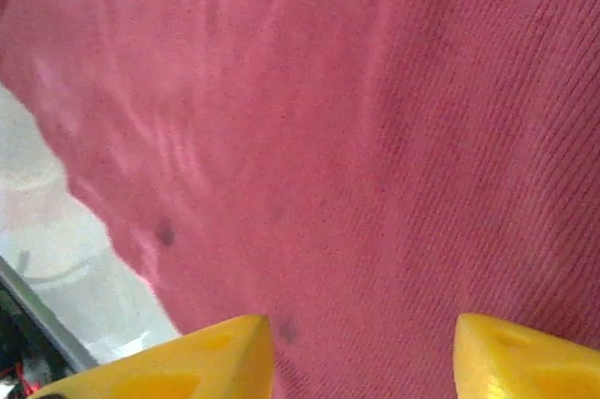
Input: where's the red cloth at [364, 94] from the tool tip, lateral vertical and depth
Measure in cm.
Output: Right 0.1 centimeters, then up 2.8 centimeters, then forward 5.6 centimeters.
